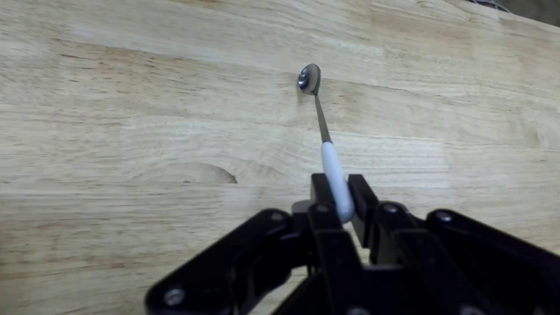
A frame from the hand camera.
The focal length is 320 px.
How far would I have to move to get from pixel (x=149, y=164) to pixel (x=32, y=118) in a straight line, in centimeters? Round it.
~8 cm
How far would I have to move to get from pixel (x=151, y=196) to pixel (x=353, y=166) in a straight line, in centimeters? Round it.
~17 cm
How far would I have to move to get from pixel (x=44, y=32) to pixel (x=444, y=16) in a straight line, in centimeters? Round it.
~40 cm
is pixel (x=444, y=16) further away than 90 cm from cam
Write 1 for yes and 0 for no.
0
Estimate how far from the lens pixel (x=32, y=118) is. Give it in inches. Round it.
~8 in
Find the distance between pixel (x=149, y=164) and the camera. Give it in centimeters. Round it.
~23 cm
